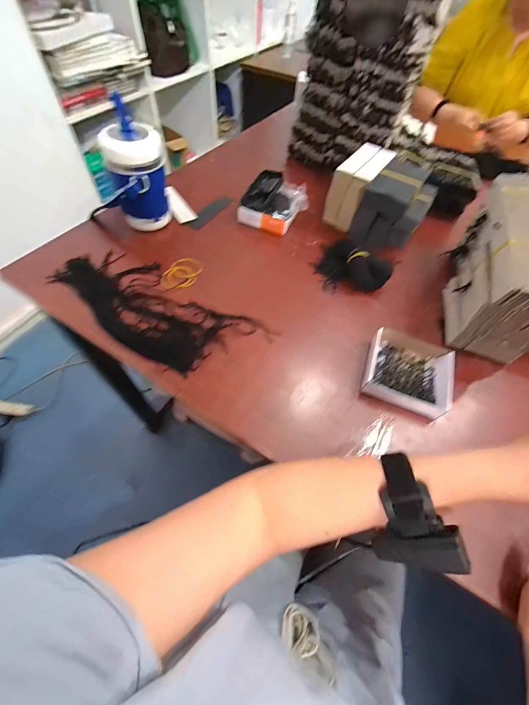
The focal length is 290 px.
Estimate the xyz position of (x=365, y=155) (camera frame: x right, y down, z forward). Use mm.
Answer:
(192, -374, 558)

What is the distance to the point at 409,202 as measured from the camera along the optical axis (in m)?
0.517

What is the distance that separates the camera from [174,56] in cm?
137.0

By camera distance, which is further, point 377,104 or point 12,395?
point 12,395

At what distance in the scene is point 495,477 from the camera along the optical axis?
0.213 m

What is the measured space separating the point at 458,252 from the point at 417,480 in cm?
49.5

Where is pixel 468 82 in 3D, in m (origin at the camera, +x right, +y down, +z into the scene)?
(0.718, -0.949, 1.033)

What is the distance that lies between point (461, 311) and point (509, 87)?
3.822 ft

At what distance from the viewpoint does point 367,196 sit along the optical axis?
0.532 m

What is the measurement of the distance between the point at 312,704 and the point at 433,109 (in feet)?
5.076

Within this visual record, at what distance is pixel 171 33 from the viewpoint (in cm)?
129.6

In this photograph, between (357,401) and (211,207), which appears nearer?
(357,401)

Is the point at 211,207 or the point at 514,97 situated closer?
the point at 211,207

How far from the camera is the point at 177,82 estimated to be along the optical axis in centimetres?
154.4

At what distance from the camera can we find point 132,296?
0.459 metres

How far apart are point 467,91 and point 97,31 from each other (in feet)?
4.415

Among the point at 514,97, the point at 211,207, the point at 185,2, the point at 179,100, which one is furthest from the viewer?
the point at 179,100

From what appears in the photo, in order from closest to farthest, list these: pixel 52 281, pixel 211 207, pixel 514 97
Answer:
pixel 52 281 → pixel 211 207 → pixel 514 97

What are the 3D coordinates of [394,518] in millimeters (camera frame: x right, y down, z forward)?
(101, 129, 229)

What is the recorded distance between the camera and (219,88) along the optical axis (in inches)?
77.75

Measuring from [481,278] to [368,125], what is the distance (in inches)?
16.42

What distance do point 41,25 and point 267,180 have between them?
102.2 cm

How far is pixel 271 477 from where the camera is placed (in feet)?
0.867
